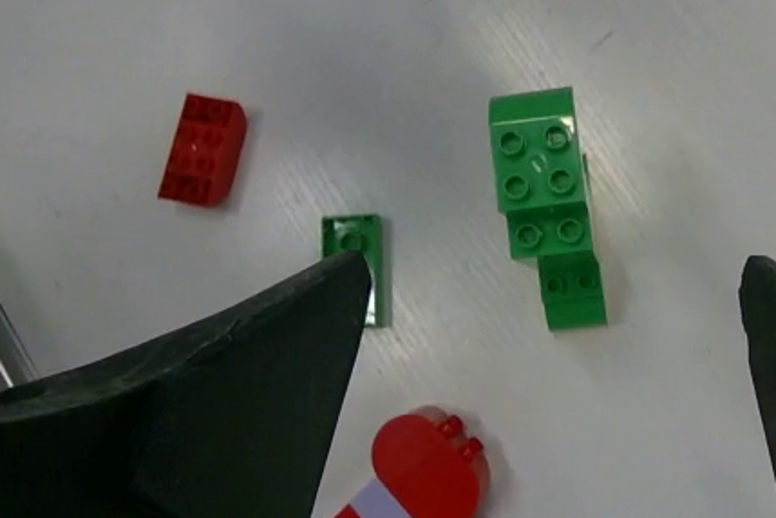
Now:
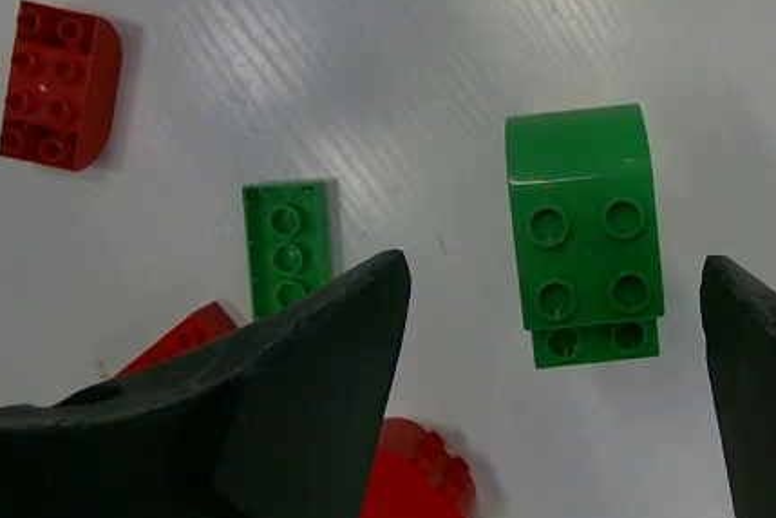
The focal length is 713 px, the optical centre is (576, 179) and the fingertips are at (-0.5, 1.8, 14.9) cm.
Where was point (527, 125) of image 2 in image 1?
[500, 101]
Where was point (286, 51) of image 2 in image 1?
[360, 125]
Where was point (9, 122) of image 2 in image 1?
[168, 173]
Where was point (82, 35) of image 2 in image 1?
[223, 113]
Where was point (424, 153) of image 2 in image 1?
[454, 194]
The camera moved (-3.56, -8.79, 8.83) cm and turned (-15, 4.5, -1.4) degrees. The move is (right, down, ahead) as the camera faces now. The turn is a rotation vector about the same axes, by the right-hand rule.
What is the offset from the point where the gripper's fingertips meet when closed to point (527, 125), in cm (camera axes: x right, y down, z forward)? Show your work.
Same point in image 1: (500, 101)
Lens distortion: small
With the camera's turn undone = (500, 101) rotated by (15, -4.5, 1.4) degrees = (440, -103)
Disparity in y = -103 - 125 = -228 px
Pixels from centre = -103 - 179 = -282 px
Depth = (focal length × move down - pixels from centre × move ahead) / disparity = (713 × (-8.79) - (-282) × 8.83) / (-228) = (-6267.27 - (-2490.06)) / (-228) = -3777.21 / (-228) = 16.6 cm
Right of the camera = (x - centre x) × depth / focal length = (527 - 576) × 16.6 / 713 = -1.1 cm
Down from the camera = (y - centre y) × depth / focal length = (125 - 179) × 16.6 / 713 = -1.3 cm
Offset = (right, down, depth) - fingertips = (-1.1, -1.3, 16.6) - (-0.5, 1.8, 14.9) = (-0.6, -3.1, 1.7) cm
Would the fingertips close on that exact spot? no
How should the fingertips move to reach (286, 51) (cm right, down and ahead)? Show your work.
Same point in image 1: (360, 125)
Lens distortion: small
With the camera's turn undone = (360, 125) rotated by (15, -4.5, 1.4) degrees = (286, -82)
Disparity in y = -82 - 51 = -133 px
Pixels from centre = -82 - 179 = -261 px
Depth = (focal length × move down - pixels from centre × move ahead) / disparity = (713 × (-8.79) - (-261) × 8.83) / (-133) = (-6267.27 - (-2304.63)) / (-133) = -3962.64 / (-133) = 29.8 cm
Right of the camera = (x - centre x) × depth / focal length = (286 - 576) × 29.8 / 713 = -12.1 cm
Down from the camera = (y - centre y) × depth / focal length = (51 - 179) × 29.8 / 713 = -5.3 cm
Offset = (right, down, depth) - fingertips = (-12.1, -5.3, 29.8) - (-0.5, 1.8, 14.9) = (-11.6, -7.1, 14.9) cm
Would the fingertips close on that exact spot? no
